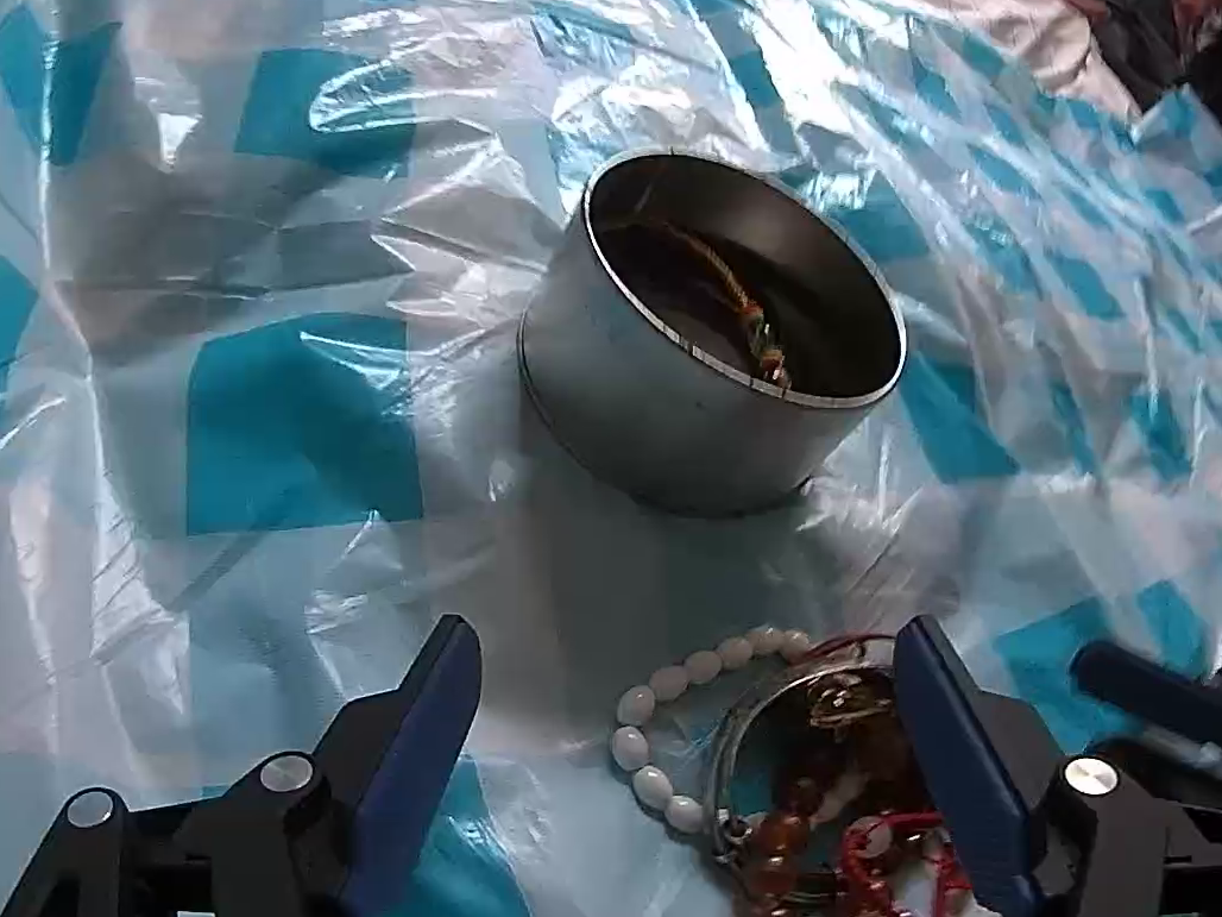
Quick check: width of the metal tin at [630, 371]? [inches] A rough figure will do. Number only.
3
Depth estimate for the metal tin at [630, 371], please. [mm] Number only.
165
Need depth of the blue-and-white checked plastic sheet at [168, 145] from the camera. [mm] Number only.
156
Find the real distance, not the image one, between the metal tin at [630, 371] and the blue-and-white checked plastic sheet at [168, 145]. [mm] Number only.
148
